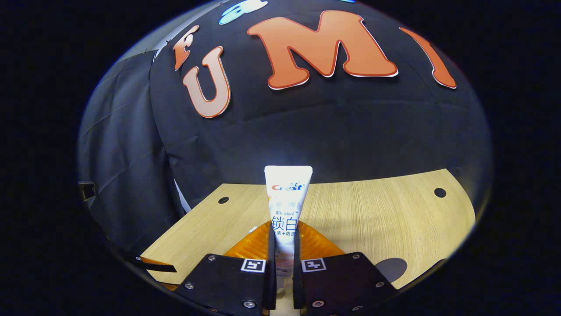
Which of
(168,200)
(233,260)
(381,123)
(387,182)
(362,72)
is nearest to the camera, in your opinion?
(233,260)

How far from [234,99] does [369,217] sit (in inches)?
23.88

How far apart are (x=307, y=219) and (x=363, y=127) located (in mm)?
343

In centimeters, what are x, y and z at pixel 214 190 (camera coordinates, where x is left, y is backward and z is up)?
(40.0, -75.1, -19.2)

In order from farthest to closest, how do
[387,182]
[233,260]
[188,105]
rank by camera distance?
[188,105], [387,182], [233,260]

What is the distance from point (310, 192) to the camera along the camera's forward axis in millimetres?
495

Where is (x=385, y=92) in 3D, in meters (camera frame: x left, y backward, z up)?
(-0.278, -0.251, 0.212)

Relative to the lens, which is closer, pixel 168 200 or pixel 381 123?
pixel 381 123

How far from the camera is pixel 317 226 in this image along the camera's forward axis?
1.109 ft

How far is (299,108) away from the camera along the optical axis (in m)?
0.383

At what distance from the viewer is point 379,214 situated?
0.977 feet

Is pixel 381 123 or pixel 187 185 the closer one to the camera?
pixel 381 123

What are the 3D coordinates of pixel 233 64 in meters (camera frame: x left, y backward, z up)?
(0.165, -0.346, 0.380)

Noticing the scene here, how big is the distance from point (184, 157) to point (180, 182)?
204mm

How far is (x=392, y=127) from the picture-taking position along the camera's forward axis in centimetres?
29.9

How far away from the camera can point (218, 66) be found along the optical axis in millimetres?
364

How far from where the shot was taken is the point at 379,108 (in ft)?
0.941

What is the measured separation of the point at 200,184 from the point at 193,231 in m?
0.369

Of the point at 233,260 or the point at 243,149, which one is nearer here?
the point at 233,260

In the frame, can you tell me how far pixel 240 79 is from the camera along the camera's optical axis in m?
0.379

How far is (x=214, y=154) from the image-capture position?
63.7 centimetres

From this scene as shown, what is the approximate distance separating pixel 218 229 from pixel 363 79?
2.317ft

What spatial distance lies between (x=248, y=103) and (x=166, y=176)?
2.333 feet
